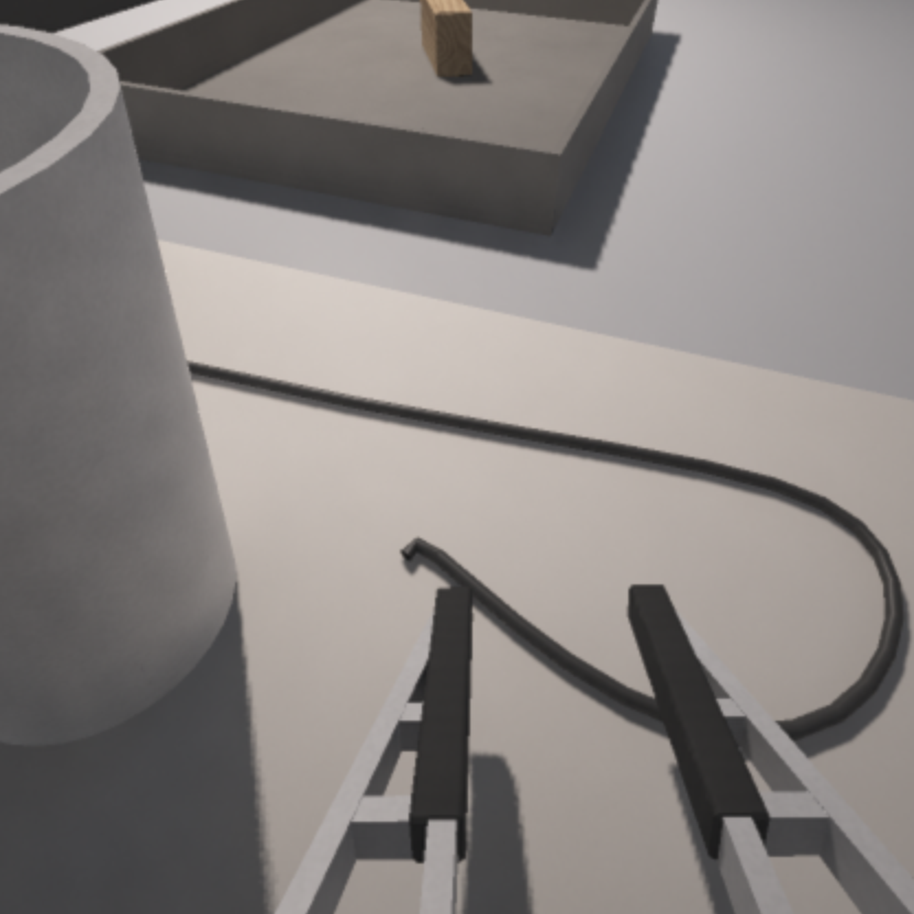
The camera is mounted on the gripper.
| required lateral move for the block at (447,31) | left |
| the cup at (25,398) sideways distance from gripper (millimetres; use signs: + is right) | -57 |
| range to the tray at (387,73) from gripper tips (millimetres) | 343 |
